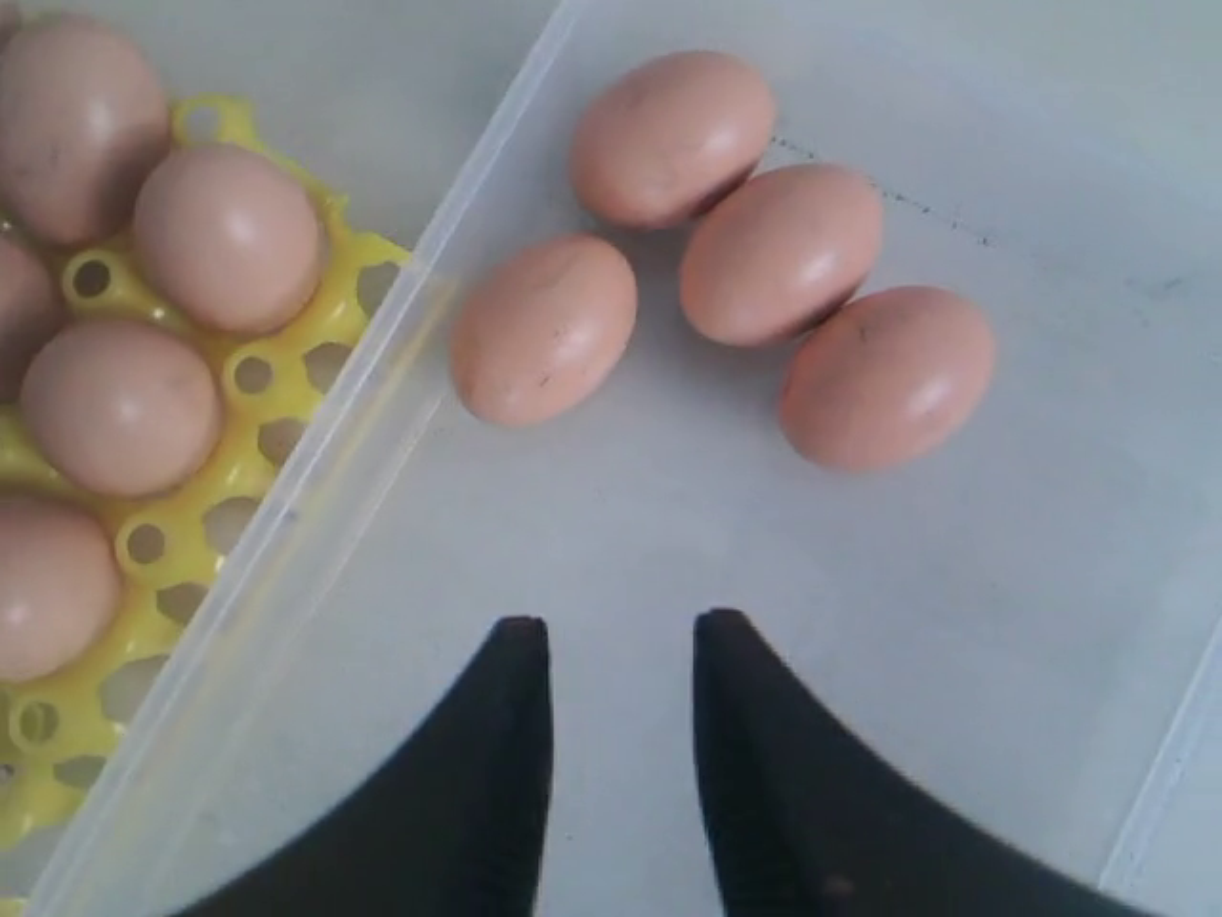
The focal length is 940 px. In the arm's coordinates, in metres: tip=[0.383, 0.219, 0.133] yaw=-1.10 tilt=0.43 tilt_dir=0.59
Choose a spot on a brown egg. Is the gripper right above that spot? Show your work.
Brown egg: at (545, 323)
Going straight down, the gripper lands at: (629, 574)
Error right in the image ~ -0.022 m
Error up in the image ~ 0.066 m
Image right, in the arm's axes = (cos(yaw), sin(yaw)) = (cos(-1.10), sin(-1.10)) = (0.454, -0.891)
Image up, in the arm's axes = (-sin(yaw), cos(yaw)) = (0.891, 0.454)
Move = error right * image right + error up * image up = -0.022 * (0.454, -0.891) + 0.066 * (0.891, 0.454) = (0.049, 0.050) m
Goal = tip + move = (0.383, 0.219) + (0.049, 0.050) = (0.432, 0.269) m
Length of the move = sqrt(0.049**2 + 0.050**2) = 0.070 m
Lined up (within 0.02 m)? 0.070 >= 0.02, so no
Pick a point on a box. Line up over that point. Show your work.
Box: at (999, 606)
Going straight down, the gripper lands at: (629, 574)
Error right in the image ~ 0.104 m
Error up in the image ~ -0.006 m
Image right, in the arm's axes = (cos(yaw), sin(yaw)) = (cos(-1.10), sin(-1.10)) = (0.454, -0.891)
Image up, in the arm's axes = (-sin(yaw), cos(yaw)) = (0.891, 0.454)
Move = error right * image right + error up * image up = 0.104 * (0.454, -0.891) + (-0.006) * (0.891, 0.454) = (0.042, -0.095) m
Goal = tip + move = (0.383, 0.219) + (0.042, -0.095) = (0.425, 0.124) m
Length of the move = sqrt(0.042**2 + (-0.095)**2) = 0.104 m
Lined up before the move (within 0.02 m)? 0.104 >= 0.02, so no
